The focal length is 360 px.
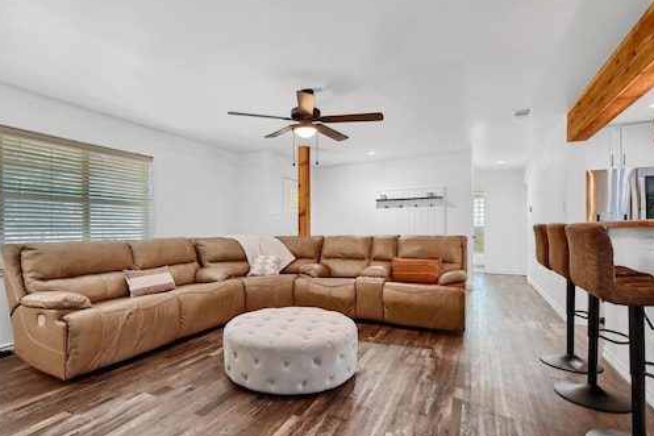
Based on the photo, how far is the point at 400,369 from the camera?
9.34ft

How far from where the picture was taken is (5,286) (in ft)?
9.57

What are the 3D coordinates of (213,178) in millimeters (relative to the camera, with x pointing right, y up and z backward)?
(-1940, 661, -5909)

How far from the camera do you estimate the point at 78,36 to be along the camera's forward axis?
8.01 ft

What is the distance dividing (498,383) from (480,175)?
7.06 m

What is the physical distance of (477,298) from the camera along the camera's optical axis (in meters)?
5.70

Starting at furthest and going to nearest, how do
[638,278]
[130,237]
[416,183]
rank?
[416,183] → [130,237] → [638,278]

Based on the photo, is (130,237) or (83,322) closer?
(83,322)

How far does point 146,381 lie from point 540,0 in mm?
3612

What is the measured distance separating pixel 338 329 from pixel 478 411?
1005 mm

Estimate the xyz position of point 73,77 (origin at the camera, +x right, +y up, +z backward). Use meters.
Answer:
(-2.30, 1.27, -3.08)

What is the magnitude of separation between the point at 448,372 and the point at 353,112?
2973mm

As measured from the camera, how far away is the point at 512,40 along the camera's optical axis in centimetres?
273

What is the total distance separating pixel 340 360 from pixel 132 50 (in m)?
2.81

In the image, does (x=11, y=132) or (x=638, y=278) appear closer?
(x=638, y=278)

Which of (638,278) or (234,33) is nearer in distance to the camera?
(638,278)

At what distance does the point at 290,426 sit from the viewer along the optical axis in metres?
1.99

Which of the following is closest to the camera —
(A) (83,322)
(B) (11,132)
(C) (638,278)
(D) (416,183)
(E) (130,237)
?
(C) (638,278)

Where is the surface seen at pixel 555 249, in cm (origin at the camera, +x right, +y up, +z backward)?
(160, -23, -264)

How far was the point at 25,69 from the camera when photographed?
289cm

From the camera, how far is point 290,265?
16.8ft

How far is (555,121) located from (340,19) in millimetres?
3769

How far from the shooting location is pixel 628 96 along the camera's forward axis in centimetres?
300
